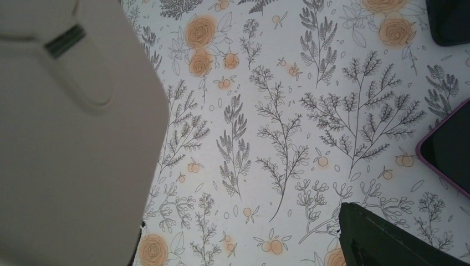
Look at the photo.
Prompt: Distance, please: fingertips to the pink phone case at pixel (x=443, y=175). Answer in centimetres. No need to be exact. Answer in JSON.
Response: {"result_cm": 19}

